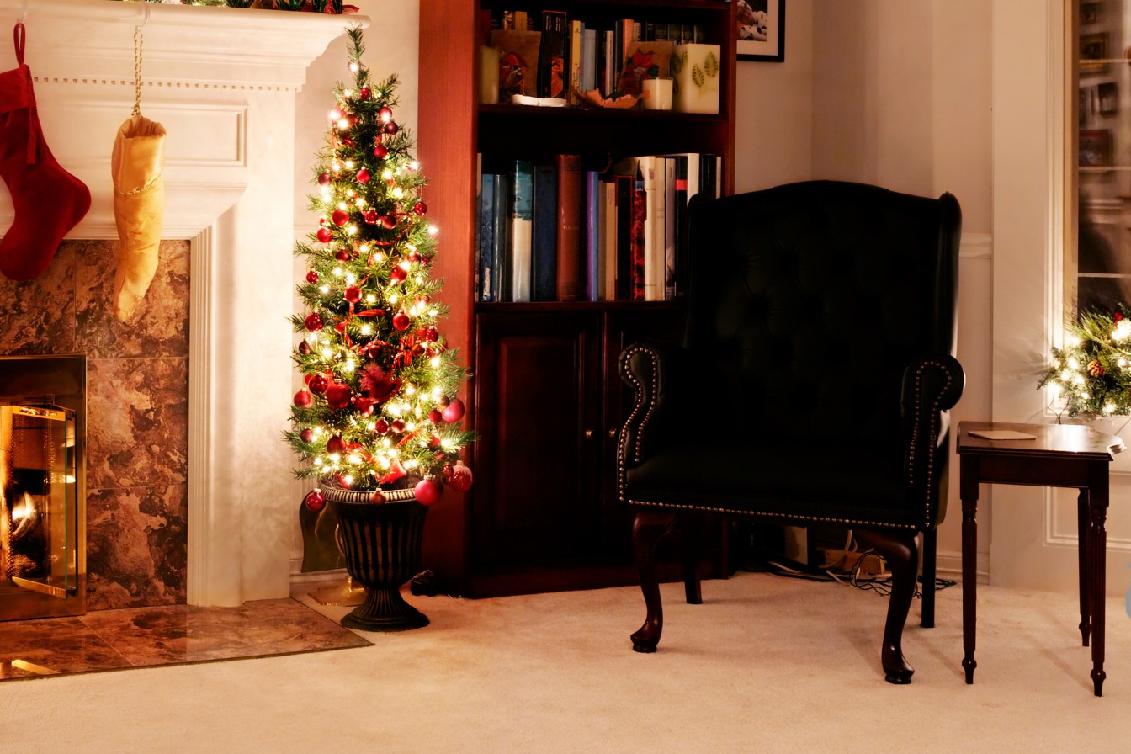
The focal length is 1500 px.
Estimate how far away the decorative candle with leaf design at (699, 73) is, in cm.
428.1
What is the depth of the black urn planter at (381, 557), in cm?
364.1
